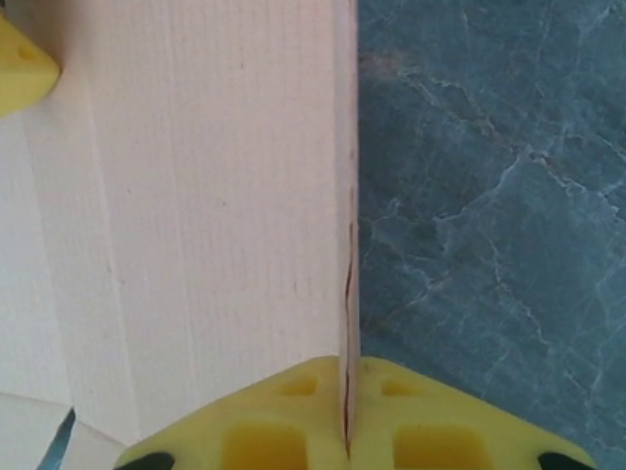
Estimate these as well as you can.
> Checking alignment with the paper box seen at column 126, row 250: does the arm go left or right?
left
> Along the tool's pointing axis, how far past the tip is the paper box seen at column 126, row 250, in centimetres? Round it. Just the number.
9
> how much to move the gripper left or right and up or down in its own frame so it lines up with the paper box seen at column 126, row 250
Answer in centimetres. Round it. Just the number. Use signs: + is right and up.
-7, -3
